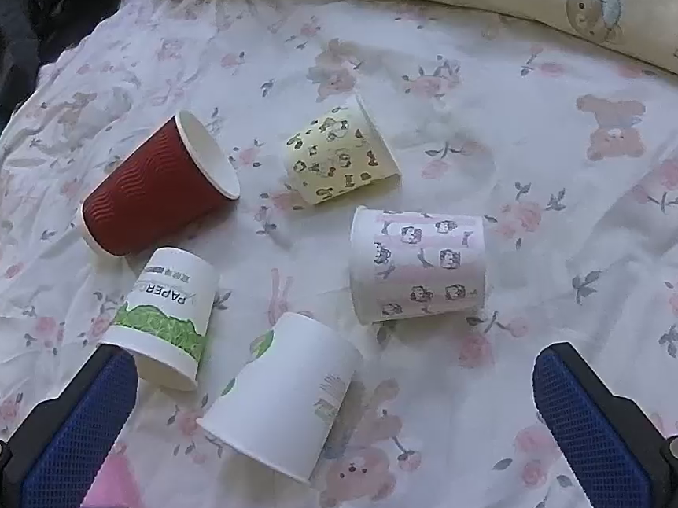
Give me the width of the small cup at (413, 264), please. 7.0 cm
i need the depth for the small cup at (413, 264) 24.5 cm
